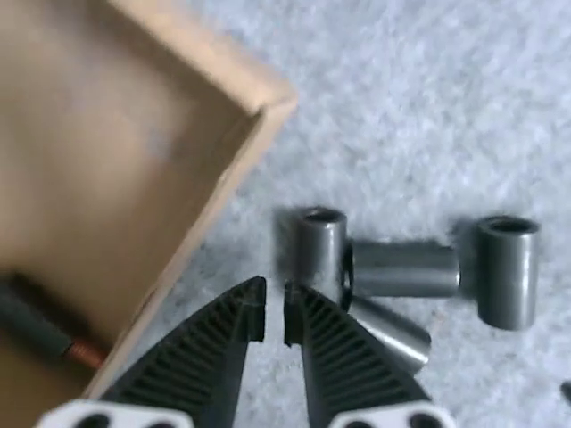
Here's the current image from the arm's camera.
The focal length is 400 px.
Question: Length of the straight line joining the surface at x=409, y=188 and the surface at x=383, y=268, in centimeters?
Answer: Approximately 2.9 cm.

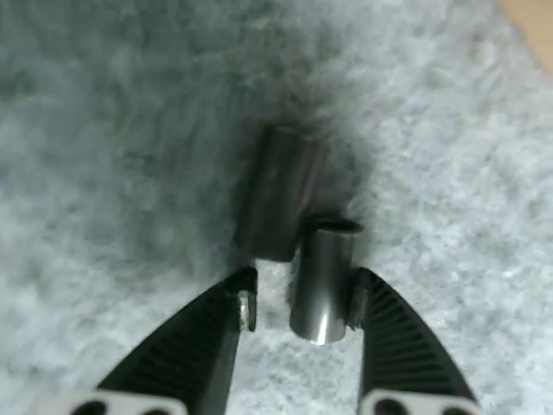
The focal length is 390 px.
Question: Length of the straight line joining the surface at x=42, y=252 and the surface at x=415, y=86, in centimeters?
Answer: Approximately 11.7 cm.

